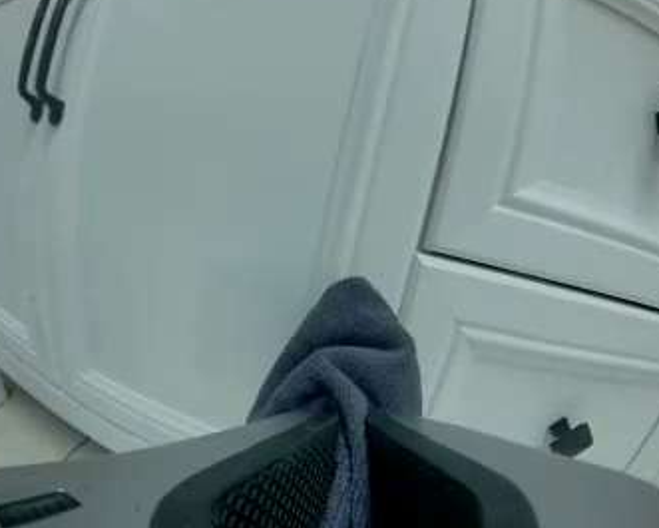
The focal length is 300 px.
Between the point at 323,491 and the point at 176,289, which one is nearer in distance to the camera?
the point at 323,491

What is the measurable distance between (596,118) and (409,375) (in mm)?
165

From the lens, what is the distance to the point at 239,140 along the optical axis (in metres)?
0.16

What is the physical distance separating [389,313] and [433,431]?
0.06m

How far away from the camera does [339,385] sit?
107mm

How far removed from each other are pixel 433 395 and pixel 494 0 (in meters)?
0.23

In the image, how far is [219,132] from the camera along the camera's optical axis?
0.16 meters

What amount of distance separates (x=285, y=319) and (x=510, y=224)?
0.14 metres

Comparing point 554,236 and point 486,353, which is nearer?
point 554,236

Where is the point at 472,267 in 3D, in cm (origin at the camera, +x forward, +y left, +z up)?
(14.6, -7.4, -0.2)

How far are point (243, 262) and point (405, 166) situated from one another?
0.10 metres

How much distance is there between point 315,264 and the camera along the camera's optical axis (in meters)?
0.17

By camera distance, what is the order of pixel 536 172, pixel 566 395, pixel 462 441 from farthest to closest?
pixel 566 395, pixel 536 172, pixel 462 441

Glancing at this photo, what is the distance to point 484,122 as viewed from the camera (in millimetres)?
129

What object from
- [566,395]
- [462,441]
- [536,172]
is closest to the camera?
[462,441]

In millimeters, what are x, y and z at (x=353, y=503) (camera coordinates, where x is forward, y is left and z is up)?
(88, -7, -82)

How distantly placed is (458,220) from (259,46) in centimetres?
14.4

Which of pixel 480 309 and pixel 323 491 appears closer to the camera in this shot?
pixel 323 491

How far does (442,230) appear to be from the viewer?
5.74 inches

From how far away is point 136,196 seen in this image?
0.591ft

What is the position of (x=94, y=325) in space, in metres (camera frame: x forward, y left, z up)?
(0.218, 0.197, -0.052)

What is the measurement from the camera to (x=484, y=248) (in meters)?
0.14

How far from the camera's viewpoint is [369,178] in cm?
14.8
